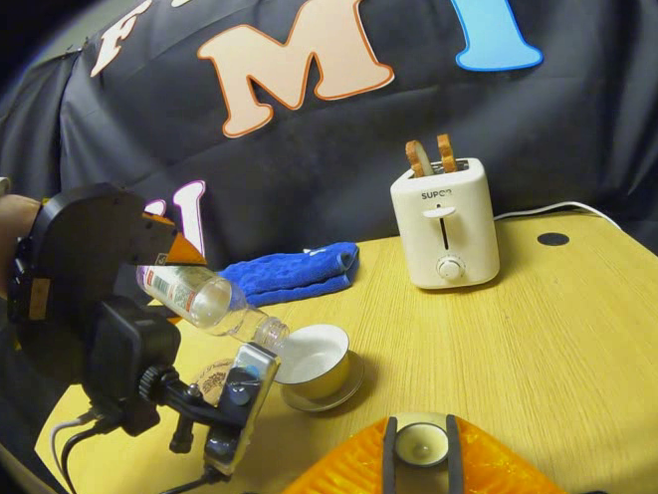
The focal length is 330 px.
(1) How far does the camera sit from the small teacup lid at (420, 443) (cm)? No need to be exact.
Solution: roughly 11 cm
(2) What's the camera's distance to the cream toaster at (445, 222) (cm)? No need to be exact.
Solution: roughly 36 cm
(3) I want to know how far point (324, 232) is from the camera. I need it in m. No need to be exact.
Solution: roughly 0.74 m
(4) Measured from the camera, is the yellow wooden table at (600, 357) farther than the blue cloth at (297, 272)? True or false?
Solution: false
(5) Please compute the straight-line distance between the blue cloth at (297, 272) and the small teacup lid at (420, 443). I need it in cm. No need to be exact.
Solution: roughly 46 cm
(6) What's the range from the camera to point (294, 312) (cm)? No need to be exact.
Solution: roughly 50 cm
